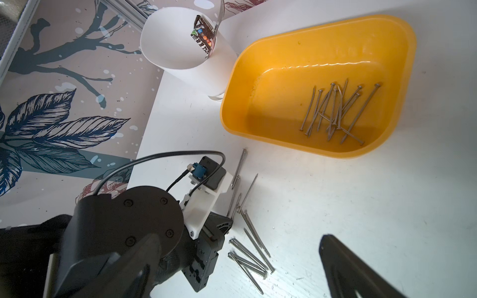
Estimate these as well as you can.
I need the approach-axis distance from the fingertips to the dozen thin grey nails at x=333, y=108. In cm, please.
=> 19 cm.
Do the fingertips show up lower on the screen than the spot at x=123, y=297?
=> No.
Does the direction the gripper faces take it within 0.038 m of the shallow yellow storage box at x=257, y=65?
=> No.
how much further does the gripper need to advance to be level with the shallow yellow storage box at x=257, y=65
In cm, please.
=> 30 cm.
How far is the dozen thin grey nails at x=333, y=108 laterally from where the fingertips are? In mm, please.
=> 140 mm right.
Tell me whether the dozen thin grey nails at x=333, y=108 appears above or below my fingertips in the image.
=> Above.
